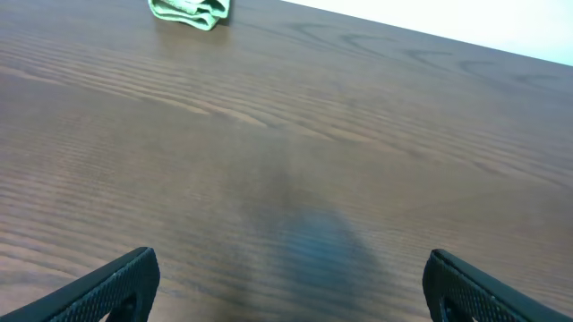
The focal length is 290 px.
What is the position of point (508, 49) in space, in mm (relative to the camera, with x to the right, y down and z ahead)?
(436, -222, 569)

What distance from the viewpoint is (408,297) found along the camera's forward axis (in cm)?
22.0

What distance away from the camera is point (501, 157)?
0.347 meters

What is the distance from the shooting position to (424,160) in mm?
320

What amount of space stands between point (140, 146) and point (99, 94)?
89 mm

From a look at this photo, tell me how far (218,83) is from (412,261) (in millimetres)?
277

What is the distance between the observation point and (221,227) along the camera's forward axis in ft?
0.751

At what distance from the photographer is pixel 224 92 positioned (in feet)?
1.104

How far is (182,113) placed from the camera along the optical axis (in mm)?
303

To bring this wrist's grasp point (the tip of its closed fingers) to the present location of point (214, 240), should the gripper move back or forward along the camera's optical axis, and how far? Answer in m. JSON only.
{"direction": "forward", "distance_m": 0.126}

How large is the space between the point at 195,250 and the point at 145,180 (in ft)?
0.258

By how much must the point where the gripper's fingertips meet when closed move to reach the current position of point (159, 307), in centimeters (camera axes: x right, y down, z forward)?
(-8.2, 6.1, 9.1)

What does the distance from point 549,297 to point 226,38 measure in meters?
0.457

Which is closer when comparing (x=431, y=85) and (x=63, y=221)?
(x=63, y=221)

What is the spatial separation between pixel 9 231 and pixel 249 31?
0.368m

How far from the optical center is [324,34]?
0.477 m

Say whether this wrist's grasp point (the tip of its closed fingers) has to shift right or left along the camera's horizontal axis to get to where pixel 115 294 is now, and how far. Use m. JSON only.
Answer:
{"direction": "left", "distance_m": 0.043}

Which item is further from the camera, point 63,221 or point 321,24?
point 321,24

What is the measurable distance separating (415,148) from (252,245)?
218 mm

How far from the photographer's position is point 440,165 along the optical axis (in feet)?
1.045

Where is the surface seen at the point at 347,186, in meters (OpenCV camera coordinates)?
(0.056, 0.024, 0.278)

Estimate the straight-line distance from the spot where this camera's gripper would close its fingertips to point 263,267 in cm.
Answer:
12.9

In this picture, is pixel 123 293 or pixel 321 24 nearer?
pixel 123 293

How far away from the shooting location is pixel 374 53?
0.465 m

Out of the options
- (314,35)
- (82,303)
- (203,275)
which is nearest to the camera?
(82,303)

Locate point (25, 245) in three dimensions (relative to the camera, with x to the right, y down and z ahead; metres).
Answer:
(-0.179, 0.057, 0.196)

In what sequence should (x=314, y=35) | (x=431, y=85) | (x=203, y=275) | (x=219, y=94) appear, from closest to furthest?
(x=203, y=275), (x=219, y=94), (x=431, y=85), (x=314, y=35)
